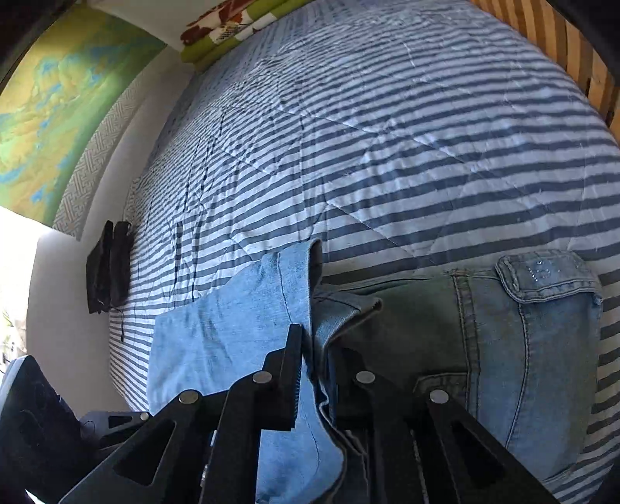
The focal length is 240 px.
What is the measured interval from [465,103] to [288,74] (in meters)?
0.338

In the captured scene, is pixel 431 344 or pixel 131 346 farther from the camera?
pixel 131 346

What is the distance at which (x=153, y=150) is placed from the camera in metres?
0.875

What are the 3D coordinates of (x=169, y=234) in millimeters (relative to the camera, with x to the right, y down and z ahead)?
(-302, -65, 440)

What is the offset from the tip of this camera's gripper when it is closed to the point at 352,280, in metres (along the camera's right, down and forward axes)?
(0.034, -0.024, 0.064)

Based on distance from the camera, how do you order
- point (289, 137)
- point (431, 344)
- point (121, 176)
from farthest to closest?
point (121, 176) → point (289, 137) → point (431, 344)

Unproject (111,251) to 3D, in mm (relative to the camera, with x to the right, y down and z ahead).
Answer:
(-632, -44, 555)

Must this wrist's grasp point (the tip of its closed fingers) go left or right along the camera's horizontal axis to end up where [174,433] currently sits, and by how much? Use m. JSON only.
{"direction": "left", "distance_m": 0.040}

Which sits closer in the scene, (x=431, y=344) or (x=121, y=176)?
(x=431, y=344)

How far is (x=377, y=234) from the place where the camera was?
190 mm

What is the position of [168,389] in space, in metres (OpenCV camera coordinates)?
(-0.219, 0.193, 0.280)

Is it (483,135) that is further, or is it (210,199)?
(210,199)

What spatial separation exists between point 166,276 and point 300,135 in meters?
0.346

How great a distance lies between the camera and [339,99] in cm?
25.2

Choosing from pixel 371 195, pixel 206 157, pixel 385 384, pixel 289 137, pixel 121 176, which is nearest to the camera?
pixel 385 384

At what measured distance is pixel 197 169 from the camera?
432 mm

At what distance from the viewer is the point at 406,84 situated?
0.201 m

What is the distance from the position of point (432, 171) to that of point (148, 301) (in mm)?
557

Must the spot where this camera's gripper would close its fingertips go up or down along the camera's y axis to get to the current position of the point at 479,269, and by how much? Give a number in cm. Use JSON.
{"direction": "up", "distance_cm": 3.3}

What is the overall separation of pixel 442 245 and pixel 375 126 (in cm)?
14.5

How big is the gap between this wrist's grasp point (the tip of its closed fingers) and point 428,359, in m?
0.081

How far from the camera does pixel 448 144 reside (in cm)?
16.6

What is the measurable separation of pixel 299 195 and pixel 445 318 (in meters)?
0.186

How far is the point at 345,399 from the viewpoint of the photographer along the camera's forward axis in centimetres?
7.0

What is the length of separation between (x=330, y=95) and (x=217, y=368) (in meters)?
0.371

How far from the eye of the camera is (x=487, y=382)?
0.110 m

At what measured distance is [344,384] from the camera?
7.5 cm
